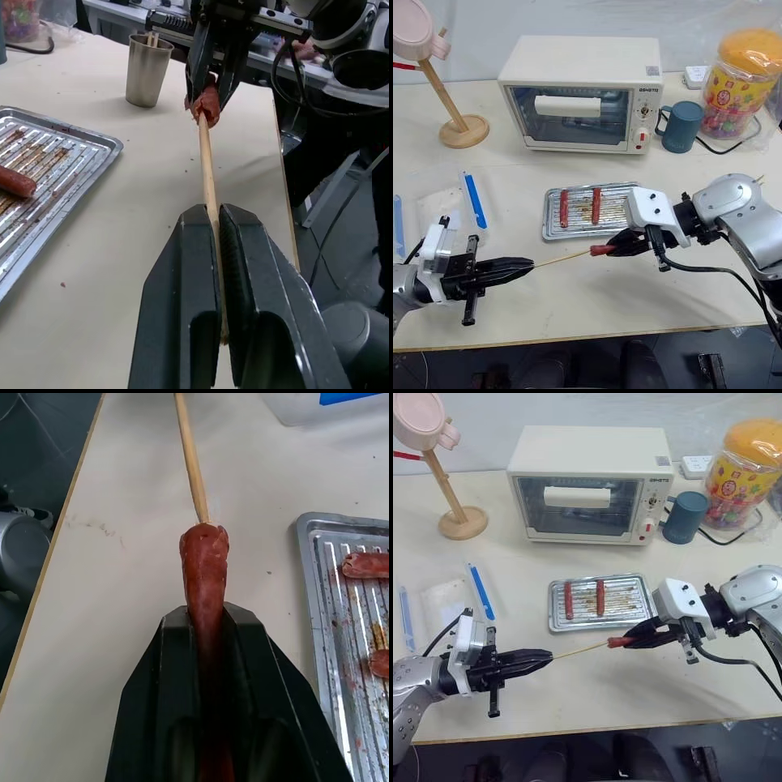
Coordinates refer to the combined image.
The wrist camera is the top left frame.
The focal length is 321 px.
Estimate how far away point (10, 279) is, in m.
0.181
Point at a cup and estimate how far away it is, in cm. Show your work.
Position in the image: (148, 70)
Edges: (127, 63), (165, 75)
Size in the image = √((165 - 127)² + (75 - 63)²) = 40 px
True size ≈ 5.3 cm
Depth = focal length · true size / size in the image = 321 · 5.3 / 40 = 42.5 cm
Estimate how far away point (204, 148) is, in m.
0.146
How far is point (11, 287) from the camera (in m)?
0.178
